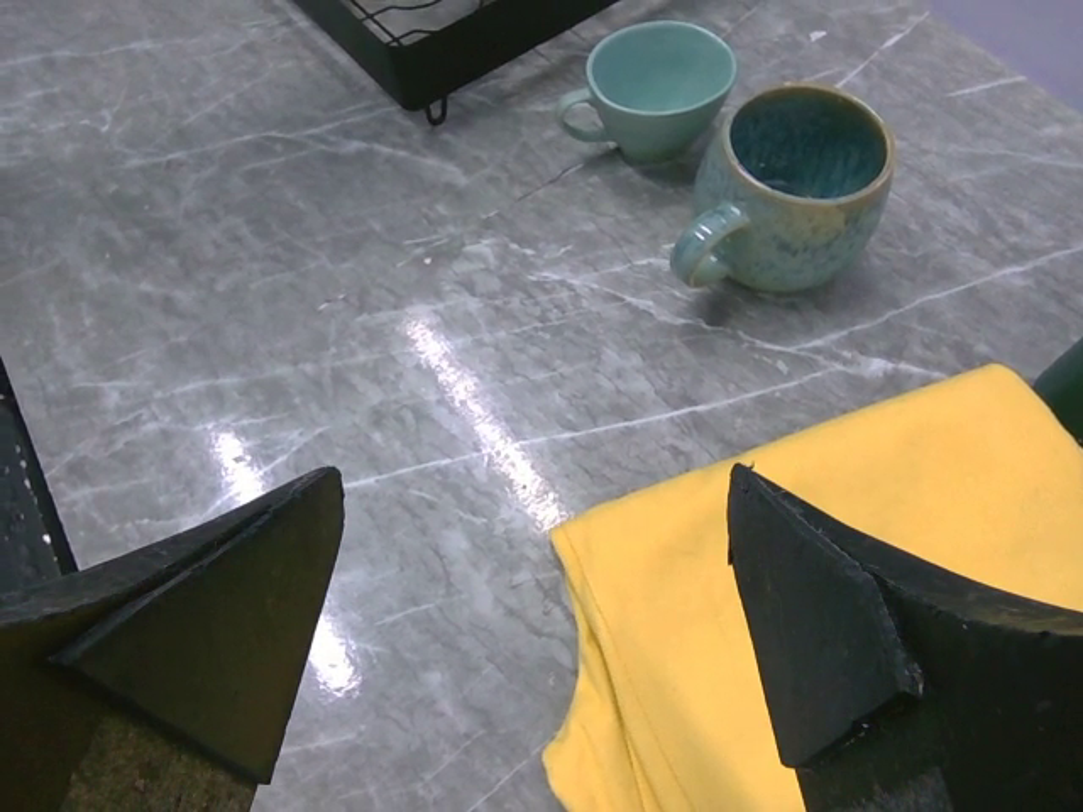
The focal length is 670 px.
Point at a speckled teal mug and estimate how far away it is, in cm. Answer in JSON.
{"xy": [799, 168], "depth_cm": 42.0}
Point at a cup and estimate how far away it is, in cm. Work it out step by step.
Pixel: (660, 76)
Edge pixels: (593, 53), (706, 126)
Apparent span = √((706 − 593)² + (126 − 53)²) = 135 px
Physical span ≈ 8.7 cm
Distance = focal length × physical span ÷ apparent span = 670 × 8.7 ÷ 135 = 43.2 cm
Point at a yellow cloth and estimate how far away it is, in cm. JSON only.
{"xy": [960, 472], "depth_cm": 32.3}
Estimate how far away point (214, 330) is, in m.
0.41
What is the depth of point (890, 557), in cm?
9.3
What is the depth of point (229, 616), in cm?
9.8
